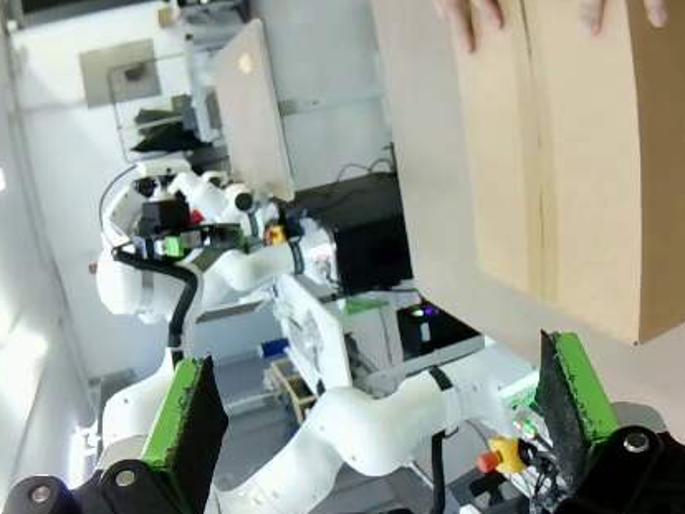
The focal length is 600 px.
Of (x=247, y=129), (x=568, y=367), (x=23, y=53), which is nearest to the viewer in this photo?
(x=568, y=367)

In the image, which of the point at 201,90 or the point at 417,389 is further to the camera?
the point at 201,90

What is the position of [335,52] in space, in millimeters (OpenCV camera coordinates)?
(-45, -1167, 3311)

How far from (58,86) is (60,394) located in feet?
9.187

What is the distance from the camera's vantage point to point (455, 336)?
230.7 centimetres

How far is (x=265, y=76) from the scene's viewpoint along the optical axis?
1.834m

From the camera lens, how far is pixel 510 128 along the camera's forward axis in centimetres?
54.5

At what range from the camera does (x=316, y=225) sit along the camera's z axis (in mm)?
2111

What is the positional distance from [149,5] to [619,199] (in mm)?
5721

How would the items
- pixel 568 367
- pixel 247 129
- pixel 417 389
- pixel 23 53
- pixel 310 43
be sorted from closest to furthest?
pixel 568 367
pixel 417 389
pixel 247 129
pixel 310 43
pixel 23 53

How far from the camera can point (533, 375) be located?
1013 millimetres

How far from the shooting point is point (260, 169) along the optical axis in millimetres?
2210

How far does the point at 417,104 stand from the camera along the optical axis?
938 mm

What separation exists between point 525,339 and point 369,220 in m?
1.266

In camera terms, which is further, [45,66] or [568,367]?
[45,66]

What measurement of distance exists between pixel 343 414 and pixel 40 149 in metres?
5.190

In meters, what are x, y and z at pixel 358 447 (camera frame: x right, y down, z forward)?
(0.024, 0.303, 0.931)

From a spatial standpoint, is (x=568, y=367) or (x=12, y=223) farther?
(x=12, y=223)

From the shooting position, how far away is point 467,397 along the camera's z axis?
1.008m

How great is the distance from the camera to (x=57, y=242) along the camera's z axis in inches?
209.70

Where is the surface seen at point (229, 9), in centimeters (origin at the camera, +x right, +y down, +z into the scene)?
(-102.6, -221.1, 503.9)

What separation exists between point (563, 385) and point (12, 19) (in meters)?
6.105

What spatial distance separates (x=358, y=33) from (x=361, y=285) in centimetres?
151.6
